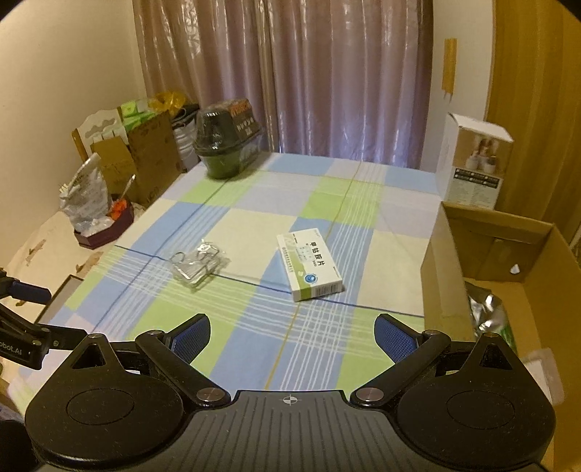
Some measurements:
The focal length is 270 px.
Question: For a two-finger grasp, how wide is the medicine box at (308,268), in centimetres?
Answer: It's about 6.9 cm across.

Question: Please give distance of the cardboard box at (441,276) from the medicine box at (308,268). (Unit: centimetres)
Answer: Approximately 18.0 cm.

